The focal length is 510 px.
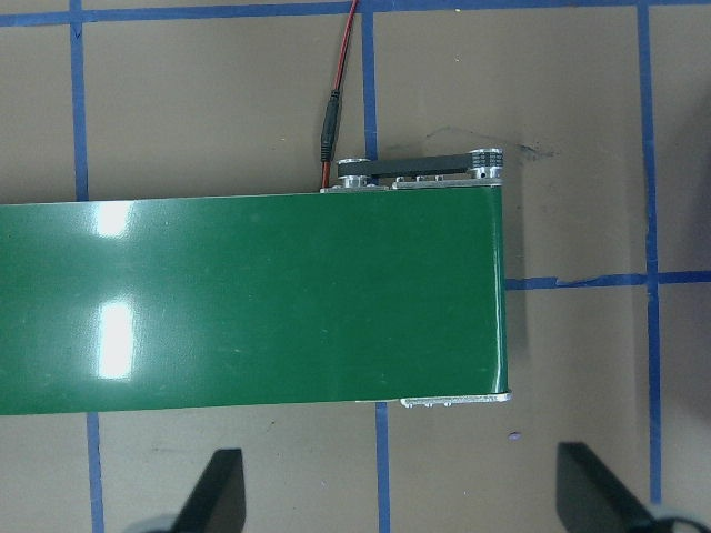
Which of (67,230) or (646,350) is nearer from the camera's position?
(67,230)

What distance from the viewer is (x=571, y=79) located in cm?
43.4

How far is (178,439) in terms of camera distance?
1.426 ft

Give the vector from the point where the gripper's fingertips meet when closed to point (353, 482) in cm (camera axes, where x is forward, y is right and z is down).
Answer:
(28.0, -1.8, 12.8)

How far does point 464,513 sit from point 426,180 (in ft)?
0.95

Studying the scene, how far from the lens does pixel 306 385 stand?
371 millimetres

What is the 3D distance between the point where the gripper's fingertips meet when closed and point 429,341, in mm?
216

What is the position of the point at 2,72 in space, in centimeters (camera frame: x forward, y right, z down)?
(42.2, -29.8, -15.8)

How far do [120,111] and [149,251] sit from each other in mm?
140

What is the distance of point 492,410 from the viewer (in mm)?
441

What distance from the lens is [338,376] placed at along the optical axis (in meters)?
0.37

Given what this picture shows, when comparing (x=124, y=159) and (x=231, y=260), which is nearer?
(x=231, y=260)

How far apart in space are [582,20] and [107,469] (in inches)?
21.82

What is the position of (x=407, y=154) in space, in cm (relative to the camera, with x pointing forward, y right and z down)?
(43.2, 3.8, -9.1)

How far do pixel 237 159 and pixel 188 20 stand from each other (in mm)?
121

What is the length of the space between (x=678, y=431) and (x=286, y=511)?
13.68 inches

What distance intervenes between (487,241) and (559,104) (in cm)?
15.5

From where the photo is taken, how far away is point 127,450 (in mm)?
434

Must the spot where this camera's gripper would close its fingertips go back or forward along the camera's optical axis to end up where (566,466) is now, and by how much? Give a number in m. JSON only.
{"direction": "back", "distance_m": 0.021}

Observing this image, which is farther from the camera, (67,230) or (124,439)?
(124,439)

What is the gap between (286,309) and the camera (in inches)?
14.57

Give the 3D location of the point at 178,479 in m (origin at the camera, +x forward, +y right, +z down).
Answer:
(0.436, -0.156, 0.184)

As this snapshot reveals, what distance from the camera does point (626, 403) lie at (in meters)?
0.44

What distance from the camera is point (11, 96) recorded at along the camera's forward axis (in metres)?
0.42

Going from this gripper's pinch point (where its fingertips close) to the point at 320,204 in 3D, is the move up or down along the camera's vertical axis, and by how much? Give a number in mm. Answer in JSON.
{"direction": "up", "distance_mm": 102}
